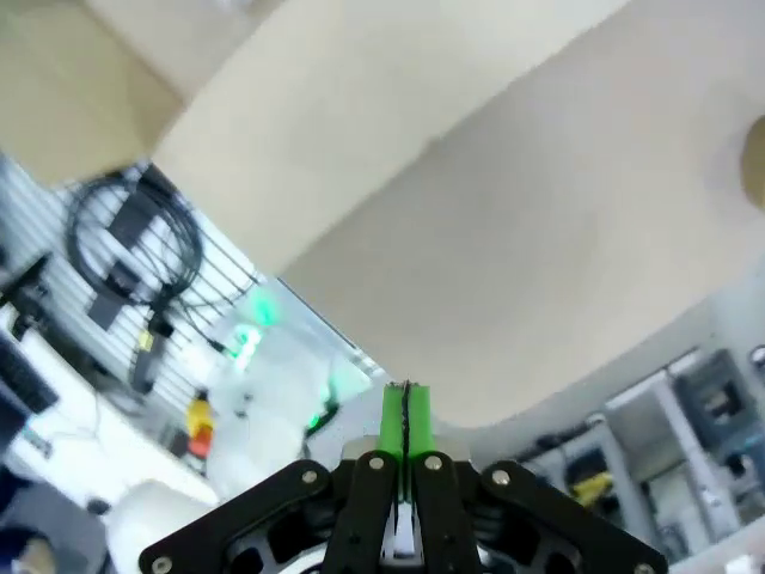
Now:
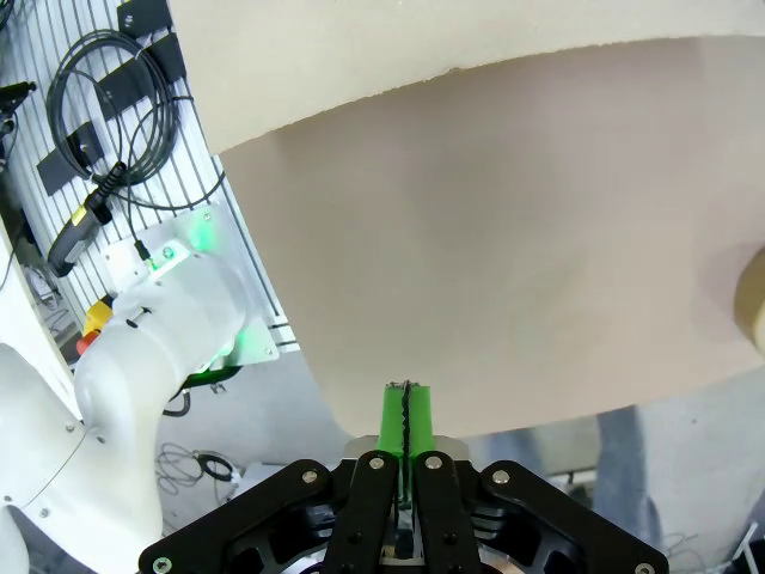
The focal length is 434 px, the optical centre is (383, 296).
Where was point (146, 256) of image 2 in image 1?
[221, 348]
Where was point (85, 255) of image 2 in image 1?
[163, 367]
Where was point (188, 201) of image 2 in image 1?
[238, 288]
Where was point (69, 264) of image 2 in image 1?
[151, 379]
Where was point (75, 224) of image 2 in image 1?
[146, 348]
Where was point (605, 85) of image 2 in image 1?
[550, 58]
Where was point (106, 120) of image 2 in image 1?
[130, 250]
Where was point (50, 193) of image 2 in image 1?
[108, 329]
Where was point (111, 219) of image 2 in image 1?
[174, 328]
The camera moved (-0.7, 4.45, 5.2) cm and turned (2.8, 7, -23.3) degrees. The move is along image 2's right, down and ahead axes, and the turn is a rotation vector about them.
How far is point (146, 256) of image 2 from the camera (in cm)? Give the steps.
Same point in image 1: (221, 348)
Lens distortion: too large to triangulate
Depth ≈ 51.7 cm
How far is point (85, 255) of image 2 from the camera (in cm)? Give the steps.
Same point in image 1: (163, 367)
Lens distortion: too large to triangulate
Depth ≈ 59.4 cm
